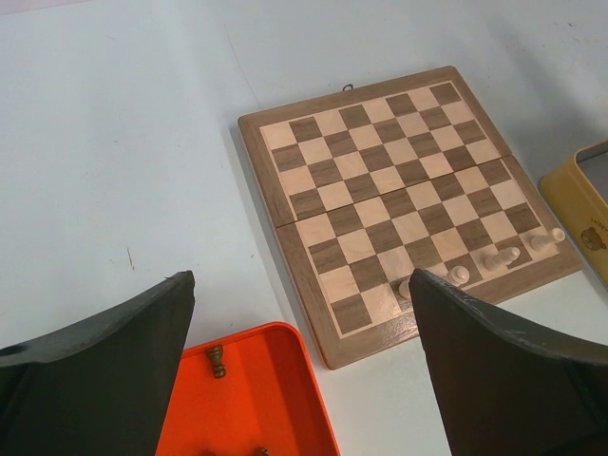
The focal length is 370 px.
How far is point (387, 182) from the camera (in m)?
0.398
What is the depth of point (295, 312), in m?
0.364
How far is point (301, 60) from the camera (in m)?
0.486
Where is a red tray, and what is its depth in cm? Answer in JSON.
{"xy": [267, 406], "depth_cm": 32.9}
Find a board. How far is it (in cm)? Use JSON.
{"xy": [391, 178], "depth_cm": 40.0}
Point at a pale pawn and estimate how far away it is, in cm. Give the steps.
Position in the image: (541, 241)
Endpoints: (532, 246), (562, 231)
Span in pixels = √((562 − 532)² + (246 − 231)²) = 34 px
True span ≈ 3.2 cm
Distance = focal length × true span / span in pixels = 370 × 3.2 / 34 = 34.8 cm
